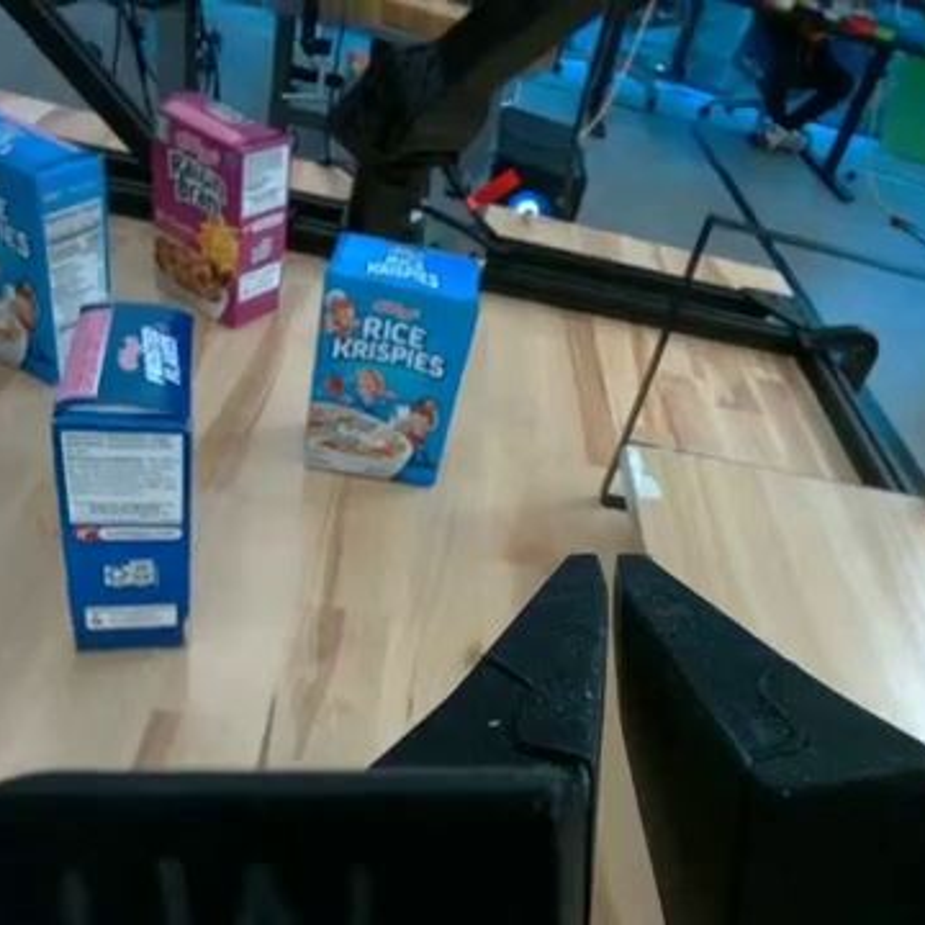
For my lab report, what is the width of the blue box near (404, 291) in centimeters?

Approx. 7.0 centimetres.

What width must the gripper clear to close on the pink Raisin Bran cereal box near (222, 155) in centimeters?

Approx. 8.3 centimetres.

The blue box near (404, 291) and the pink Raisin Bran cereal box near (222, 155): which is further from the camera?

The pink Raisin Bran cereal box.

